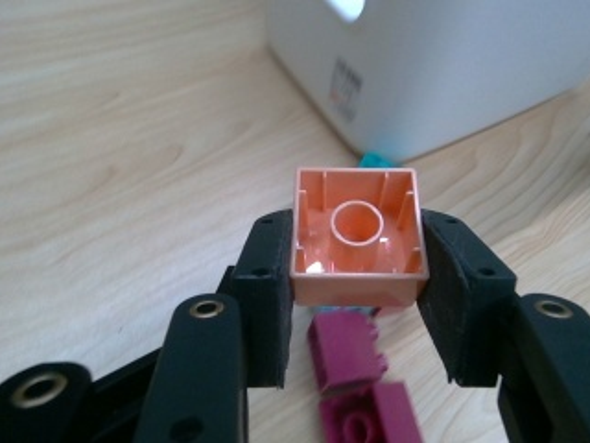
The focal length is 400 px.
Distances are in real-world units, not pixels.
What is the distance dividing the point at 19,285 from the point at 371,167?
200 millimetres

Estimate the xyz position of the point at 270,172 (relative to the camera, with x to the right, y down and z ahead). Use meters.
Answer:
(-0.016, -0.031, 0.259)

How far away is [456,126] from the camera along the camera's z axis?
0.834 feet

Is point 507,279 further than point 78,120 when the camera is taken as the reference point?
No

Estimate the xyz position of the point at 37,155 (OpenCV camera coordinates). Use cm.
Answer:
(-15.4, -3.9, 24.8)

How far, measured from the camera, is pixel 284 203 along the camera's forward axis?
24.8 centimetres

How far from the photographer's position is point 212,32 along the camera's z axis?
1.067 ft

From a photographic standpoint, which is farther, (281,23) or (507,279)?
(281,23)

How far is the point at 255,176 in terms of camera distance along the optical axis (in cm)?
25.6

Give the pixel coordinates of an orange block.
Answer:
[358,233]

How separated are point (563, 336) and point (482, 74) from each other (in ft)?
0.636

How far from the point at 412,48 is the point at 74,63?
0.782 feet

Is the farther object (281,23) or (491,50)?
(281,23)

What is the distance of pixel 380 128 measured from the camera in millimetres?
232

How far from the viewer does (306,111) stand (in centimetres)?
29.0

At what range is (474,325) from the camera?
7.1cm

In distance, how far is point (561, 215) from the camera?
26.5 cm

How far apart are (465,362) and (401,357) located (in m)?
0.141
